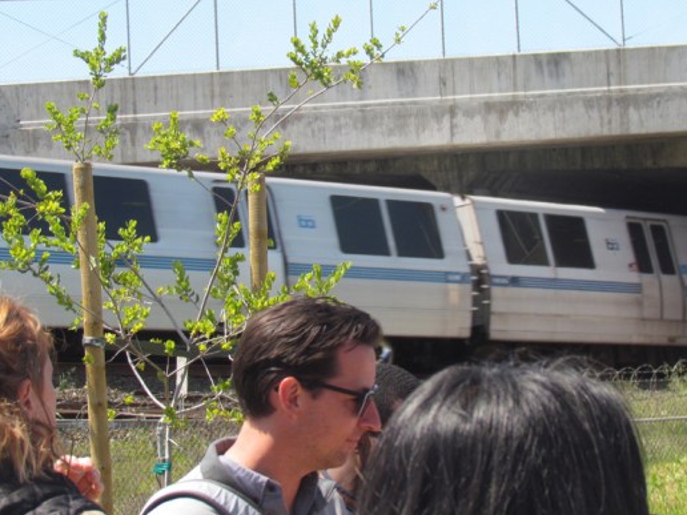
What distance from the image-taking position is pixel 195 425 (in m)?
8.46

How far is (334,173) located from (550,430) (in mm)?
20206

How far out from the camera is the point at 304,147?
20066 mm

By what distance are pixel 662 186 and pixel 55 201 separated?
22.2 metres

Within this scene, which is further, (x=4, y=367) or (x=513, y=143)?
(x=513, y=143)

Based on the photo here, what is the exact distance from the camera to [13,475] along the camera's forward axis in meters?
2.27

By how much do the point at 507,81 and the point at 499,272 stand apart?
3532 mm

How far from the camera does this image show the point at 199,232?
15.5 metres

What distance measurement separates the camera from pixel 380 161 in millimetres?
21781

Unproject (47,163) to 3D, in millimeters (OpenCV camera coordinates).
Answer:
(-3497, -1116, 14200)

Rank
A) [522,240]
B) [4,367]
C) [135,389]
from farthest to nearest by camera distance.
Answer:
[522,240] > [135,389] > [4,367]

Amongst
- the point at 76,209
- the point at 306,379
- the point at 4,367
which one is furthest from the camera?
the point at 76,209

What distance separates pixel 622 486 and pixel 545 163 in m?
20.3

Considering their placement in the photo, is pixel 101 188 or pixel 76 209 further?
pixel 101 188

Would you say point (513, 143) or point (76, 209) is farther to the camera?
point (513, 143)

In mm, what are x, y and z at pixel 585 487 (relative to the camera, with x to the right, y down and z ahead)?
(339, 323, 1696)

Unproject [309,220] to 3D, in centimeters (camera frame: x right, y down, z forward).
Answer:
(-46, -51, 1637)

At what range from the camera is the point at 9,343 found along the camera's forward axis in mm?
2467

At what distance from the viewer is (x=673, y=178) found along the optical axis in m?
24.4

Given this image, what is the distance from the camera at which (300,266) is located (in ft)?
52.9

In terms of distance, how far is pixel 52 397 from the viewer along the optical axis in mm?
2504

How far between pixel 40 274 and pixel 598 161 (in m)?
17.8

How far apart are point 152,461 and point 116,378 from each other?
6.73 meters
